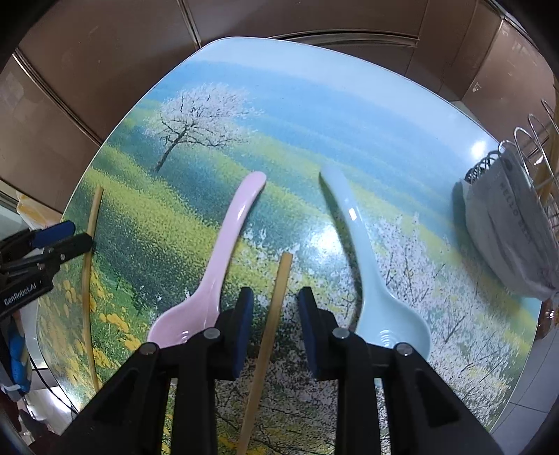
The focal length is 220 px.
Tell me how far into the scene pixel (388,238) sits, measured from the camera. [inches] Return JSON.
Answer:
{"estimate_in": 5.2}
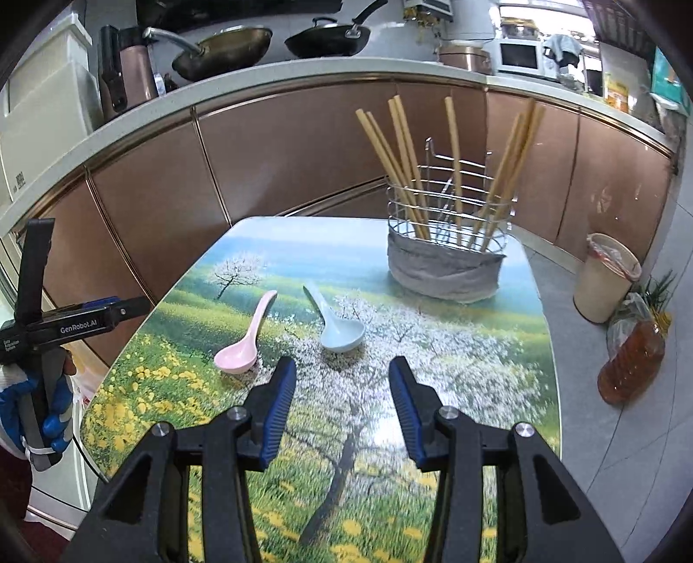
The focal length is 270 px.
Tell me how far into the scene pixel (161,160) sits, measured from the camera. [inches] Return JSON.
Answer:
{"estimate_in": 15.7}
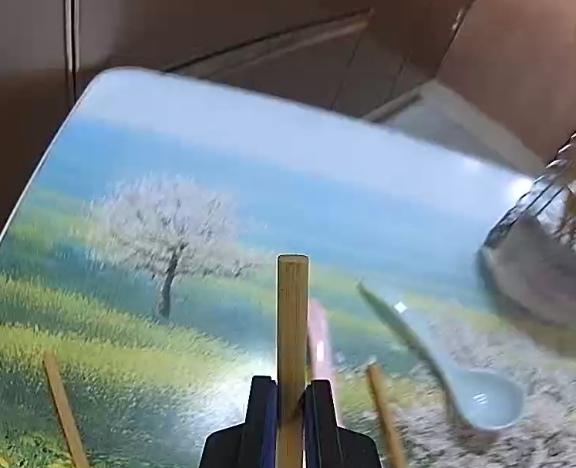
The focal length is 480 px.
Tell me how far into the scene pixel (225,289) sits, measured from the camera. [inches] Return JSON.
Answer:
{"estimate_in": 12.3}
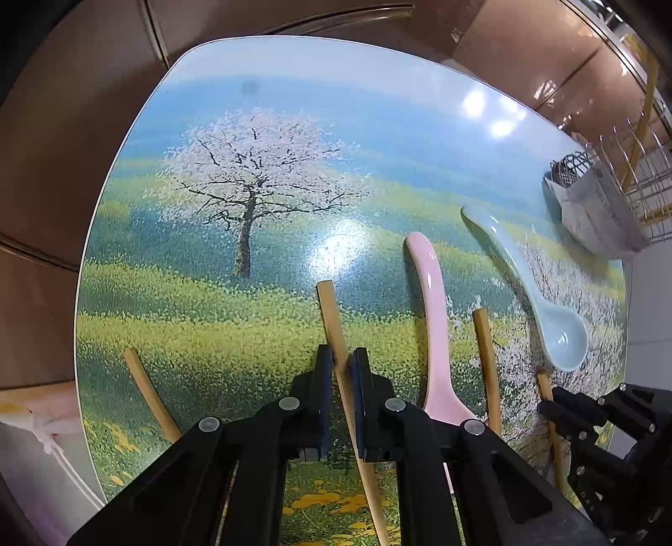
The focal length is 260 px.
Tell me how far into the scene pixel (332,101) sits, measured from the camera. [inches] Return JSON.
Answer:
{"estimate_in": 6.1}
